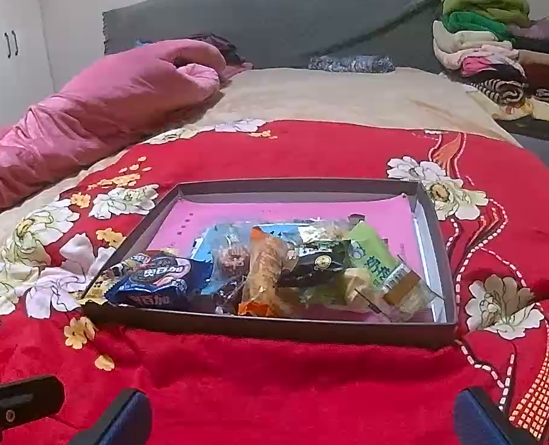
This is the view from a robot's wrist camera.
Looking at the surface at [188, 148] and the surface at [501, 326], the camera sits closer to the surface at [501, 326].
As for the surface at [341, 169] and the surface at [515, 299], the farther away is the surface at [341, 169].
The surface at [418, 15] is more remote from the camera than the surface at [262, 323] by 1509 millimetres.
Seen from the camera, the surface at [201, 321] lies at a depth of 252 millimetres.
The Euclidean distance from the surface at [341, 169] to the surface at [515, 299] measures 322 millimetres.
